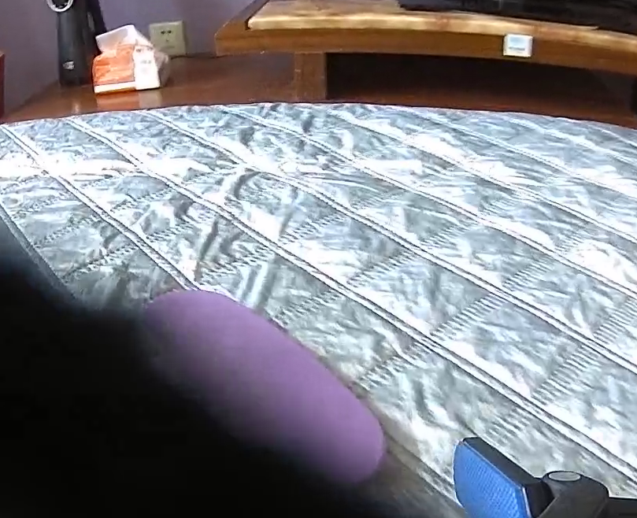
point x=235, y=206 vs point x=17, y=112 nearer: point x=235, y=206
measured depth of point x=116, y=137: 420 millimetres
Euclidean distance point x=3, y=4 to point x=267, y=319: 1370 millimetres
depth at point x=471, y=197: 324 millimetres
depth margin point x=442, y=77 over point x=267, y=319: 682 millimetres
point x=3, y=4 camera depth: 1186 millimetres
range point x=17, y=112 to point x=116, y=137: 723 millimetres
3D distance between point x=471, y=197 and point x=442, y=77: 664 millimetres
